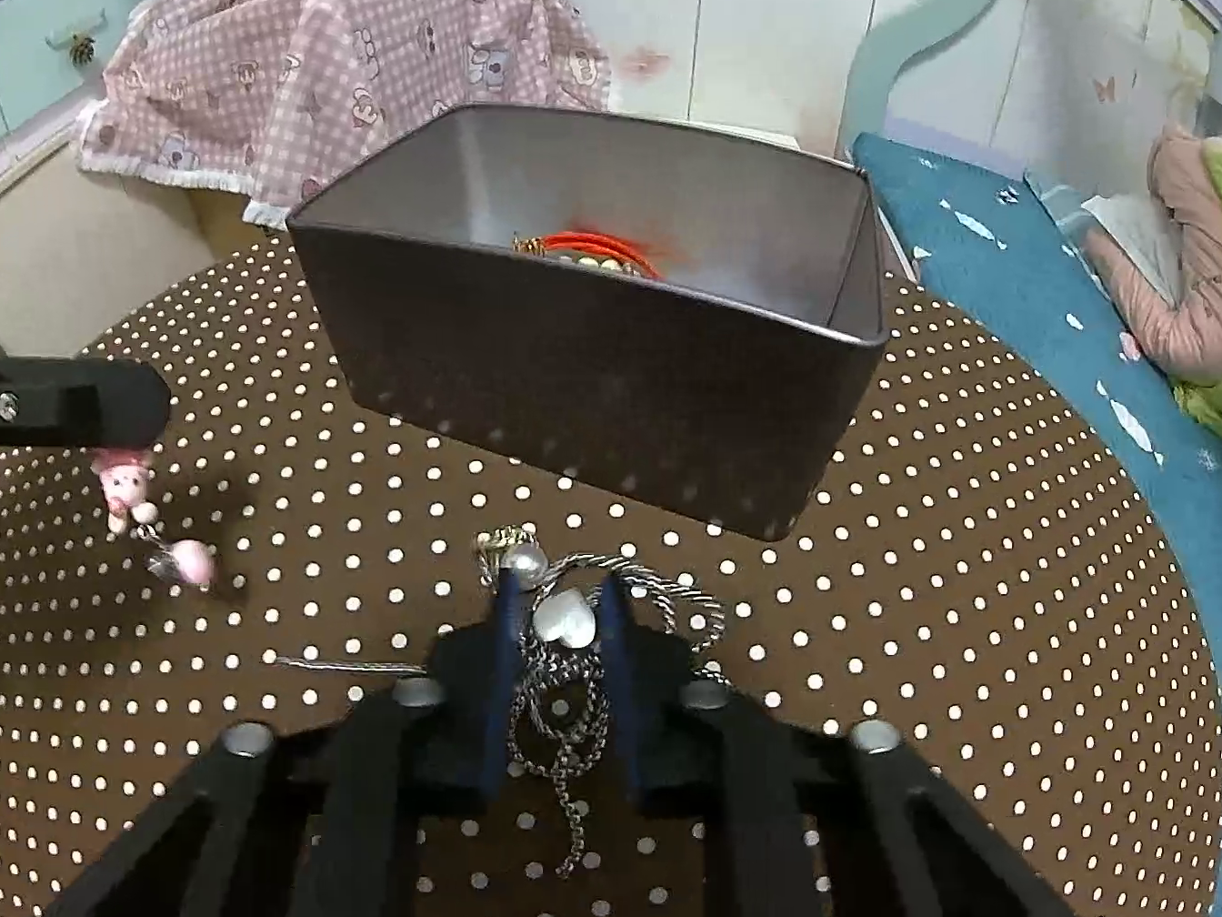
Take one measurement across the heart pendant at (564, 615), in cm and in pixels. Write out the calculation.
Physical size ≈ 1.3 cm
Endpoints: (564, 590), (564, 646)
Size in pixels = 646 - 590 = 56 px
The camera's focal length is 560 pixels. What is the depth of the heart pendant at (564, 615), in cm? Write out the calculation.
Depth = focal length * physical size / size in pixels = 560 * 1.3 / 56 = 13.0 cm
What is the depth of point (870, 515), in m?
0.141
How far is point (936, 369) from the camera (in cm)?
17.7
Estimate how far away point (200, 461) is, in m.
0.164
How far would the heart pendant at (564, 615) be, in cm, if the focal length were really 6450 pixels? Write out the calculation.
Depth = focal length * physical size / size in pixels = 6450 * 1.3 / 56 = 149.7 cm
